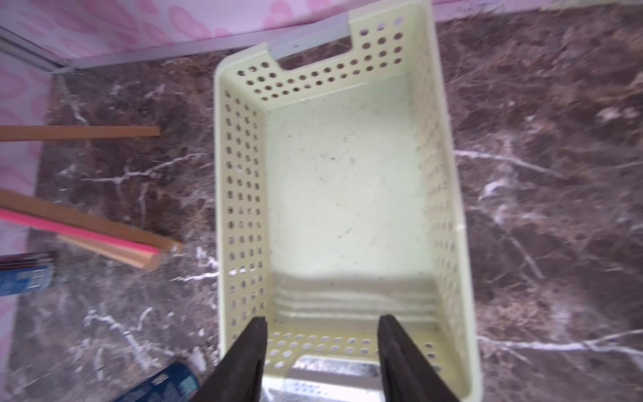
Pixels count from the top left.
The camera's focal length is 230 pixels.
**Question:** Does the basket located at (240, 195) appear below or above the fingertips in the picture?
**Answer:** above

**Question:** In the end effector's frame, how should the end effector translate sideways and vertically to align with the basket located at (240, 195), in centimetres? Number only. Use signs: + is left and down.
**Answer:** +9.1, +2.1

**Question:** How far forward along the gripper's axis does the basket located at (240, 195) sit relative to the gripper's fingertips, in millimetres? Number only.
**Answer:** 168

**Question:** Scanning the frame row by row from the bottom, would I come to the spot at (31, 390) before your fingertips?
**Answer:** yes

